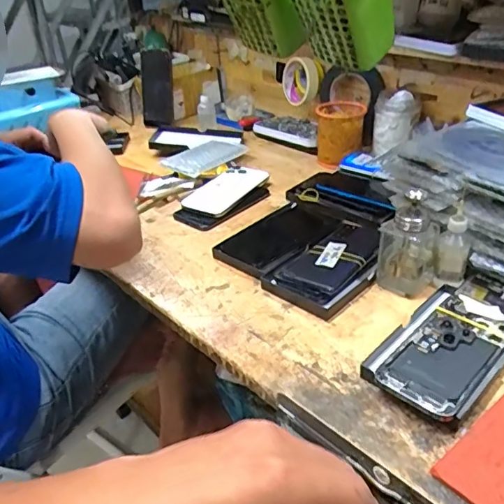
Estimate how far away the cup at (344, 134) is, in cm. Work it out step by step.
Edges: (335, 101), (335, 167)
Actual span ≈ 11.8 cm
Span in the image = 167 - 101 = 66 px
Focal length ≈ 510 px
Distance = focal length · actual span / span in the image = 510 · 11.8 / 66 = 91.2 cm
